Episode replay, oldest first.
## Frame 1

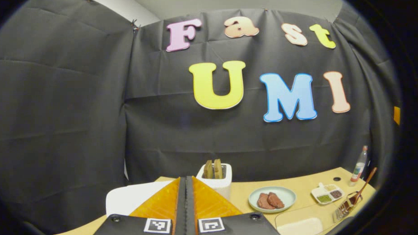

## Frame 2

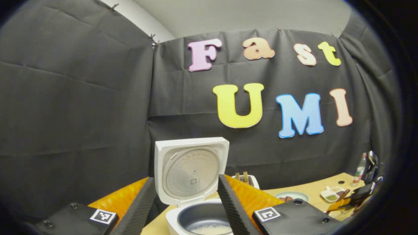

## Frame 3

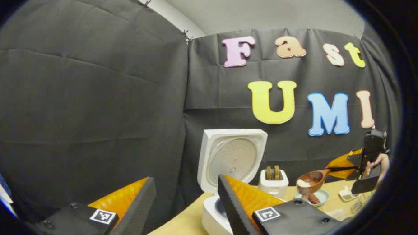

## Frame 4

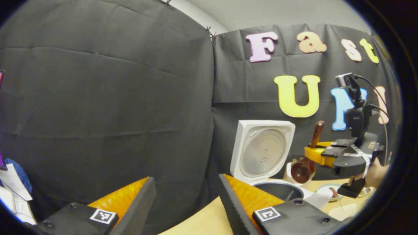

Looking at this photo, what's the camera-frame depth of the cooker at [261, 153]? The camera is 0.529 m from the cooker at [261, 153].
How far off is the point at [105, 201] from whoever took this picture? I'd estimate 0.071 m.
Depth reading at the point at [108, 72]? 0.532 m from the camera.
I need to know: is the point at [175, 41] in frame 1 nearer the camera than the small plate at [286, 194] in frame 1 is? no
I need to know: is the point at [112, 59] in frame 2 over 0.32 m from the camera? yes
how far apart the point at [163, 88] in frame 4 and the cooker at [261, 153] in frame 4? That's roughly 0.688 m.
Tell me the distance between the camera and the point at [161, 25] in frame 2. It's about 2.335 m away.
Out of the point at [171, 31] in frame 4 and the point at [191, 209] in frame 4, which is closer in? The point at [171, 31] in frame 4, I think.
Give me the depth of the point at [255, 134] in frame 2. The camera is 0.945 m from the point at [255, 134] in frame 2.
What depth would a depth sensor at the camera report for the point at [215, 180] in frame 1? The depth is 0.498 m.
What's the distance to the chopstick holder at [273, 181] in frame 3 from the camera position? That's 0.587 m.
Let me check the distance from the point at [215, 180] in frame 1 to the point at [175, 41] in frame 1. It's about 1.120 m.
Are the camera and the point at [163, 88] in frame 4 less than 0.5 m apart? no
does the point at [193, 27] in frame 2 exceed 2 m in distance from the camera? yes
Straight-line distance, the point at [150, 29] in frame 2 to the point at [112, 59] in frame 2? Close to 1.841 m.
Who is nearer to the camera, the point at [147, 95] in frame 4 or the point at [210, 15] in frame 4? The point at [147, 95] in frame 4 is closer.
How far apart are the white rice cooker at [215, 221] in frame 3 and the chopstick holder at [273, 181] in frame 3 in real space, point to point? Close to 0.377 m.
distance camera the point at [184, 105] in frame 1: Roughly 0.920 m from the viewpoint.
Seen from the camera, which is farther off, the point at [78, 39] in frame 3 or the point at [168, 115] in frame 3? The more distant is the point at [168, 115] in frame 3.
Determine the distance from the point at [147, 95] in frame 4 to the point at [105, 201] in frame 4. 0.750 m
